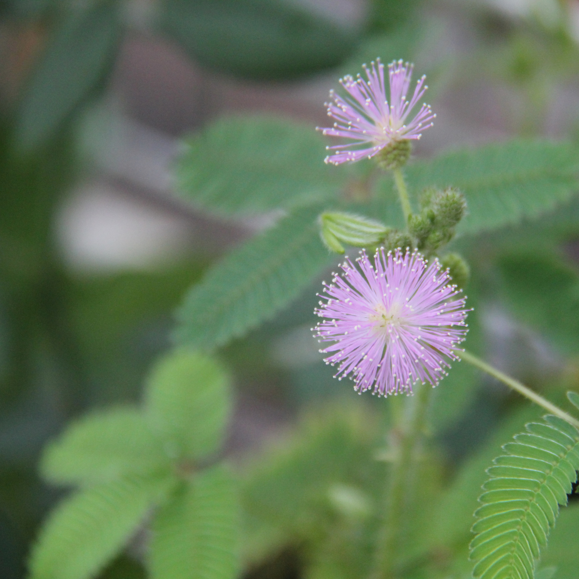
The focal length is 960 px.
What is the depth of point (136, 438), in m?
0.168
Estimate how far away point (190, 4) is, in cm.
20.7
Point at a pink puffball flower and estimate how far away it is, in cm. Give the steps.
Position in the image: (391, 321)
Edges: (315, 332), (468, 310)
Size in the image = sqrt((468 - 315)^2 + (332 - 310)^2) = 155 px
Actual size ≈ 1.9 cm
Distance = focal length * actual size / size in the image = 960 * 1.9 / 155 = 11.8 cm
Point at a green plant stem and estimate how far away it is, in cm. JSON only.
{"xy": [525, 391], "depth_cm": 12.4}
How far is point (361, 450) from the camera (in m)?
0.207
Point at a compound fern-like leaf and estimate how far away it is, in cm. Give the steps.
Position in the image: (253, 281)
Edges: (179, 342), (316, 231)
Size in the image = sqrt((316 - 179)^2 + (342 - 231)^2) = 176 px
Actual size ≈ 2.8 cm
Distance = focal length * actual size / size in the image = 960 * 2.8 / 176 = 15.3 cm
